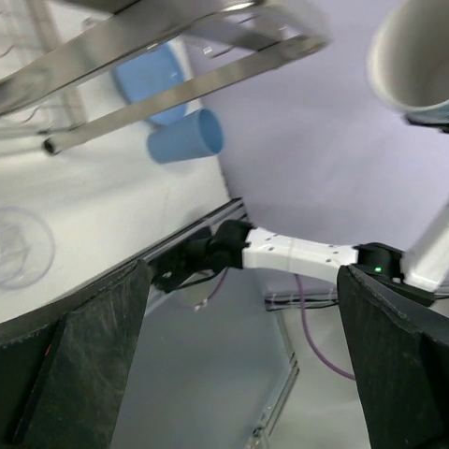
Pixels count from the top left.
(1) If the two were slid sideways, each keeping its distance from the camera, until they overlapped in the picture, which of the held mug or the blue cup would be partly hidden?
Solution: The blue cup.
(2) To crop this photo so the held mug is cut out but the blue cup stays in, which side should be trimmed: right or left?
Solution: Right.
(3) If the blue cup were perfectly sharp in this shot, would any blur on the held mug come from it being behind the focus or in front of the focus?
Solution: In front of the focus.
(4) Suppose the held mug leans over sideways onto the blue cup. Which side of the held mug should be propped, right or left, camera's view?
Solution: Left.
